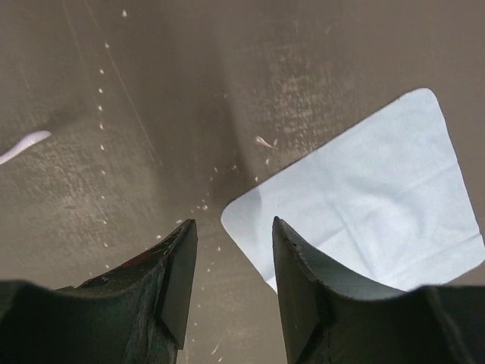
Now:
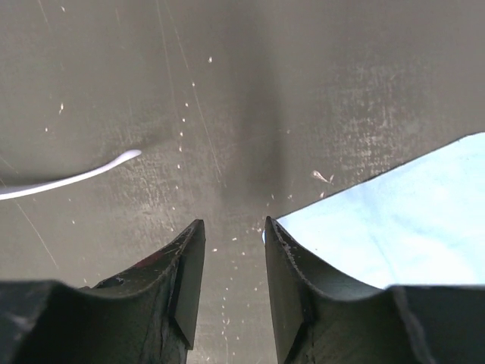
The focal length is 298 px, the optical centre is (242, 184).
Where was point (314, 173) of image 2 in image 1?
[257, 139]
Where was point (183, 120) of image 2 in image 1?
[100, 90]
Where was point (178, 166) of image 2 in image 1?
[101, 147]
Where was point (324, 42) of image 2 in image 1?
out of view
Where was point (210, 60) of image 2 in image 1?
[124, 14]
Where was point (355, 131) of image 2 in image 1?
[294, 90]
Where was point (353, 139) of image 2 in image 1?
[294, 99]
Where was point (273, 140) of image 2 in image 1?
[210, 107]
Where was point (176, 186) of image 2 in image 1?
[102, 172]
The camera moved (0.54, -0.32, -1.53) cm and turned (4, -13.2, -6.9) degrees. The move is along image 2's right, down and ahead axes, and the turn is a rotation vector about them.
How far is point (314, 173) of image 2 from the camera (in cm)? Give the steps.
Match in image 1: (257, 139)
Lens distortion: small
Without the rotation = (257, 139) rotated by (-4, 13.2, 6.9) degrees = (332, 165)
Shift in x = 332 − 314 = 18 px
Pixels from centre = 332 − 242 = 90 px
Depth = (focal length × move right − pixels from centre × move ahead) / shift = (298 × 0.54 − 90 × (-1.53)) / 18 = (160.92 − (-137.7)) / 18 = 298.62 / 18 = 16.6 cm
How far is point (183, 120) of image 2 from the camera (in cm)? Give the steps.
Match in image 1: (100, 90)
Lens distortion: small
Without the rotation = (100, 90) rotated by (-4, 13.2, 6.9) degrees = (189, 107)
Shift in y = 107 − 120 = -13 px
Pixels from centre = 107 − 184 = -77 px
Depth = (focal length × move down − pixels from centre × move ahead) / shift = (298 × (-0.32) − (-77) × (-1.53)) / (-13) = (-95.36 − 117.81) / (-13) = -213.17 / (-13) = 16.4 cm
